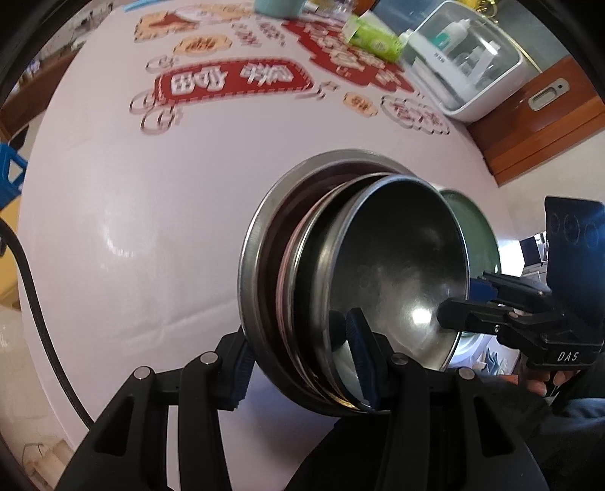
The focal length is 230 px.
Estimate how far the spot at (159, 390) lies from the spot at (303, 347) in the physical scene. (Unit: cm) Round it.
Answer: ~6cm
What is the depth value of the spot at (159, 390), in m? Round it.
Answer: The depth is 0.06m.
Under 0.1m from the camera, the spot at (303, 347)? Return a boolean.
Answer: true
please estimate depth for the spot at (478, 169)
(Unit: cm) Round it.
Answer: Depth: 39cm.
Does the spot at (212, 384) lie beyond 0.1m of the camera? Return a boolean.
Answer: false
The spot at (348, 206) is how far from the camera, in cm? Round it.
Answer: Close to 9cm.
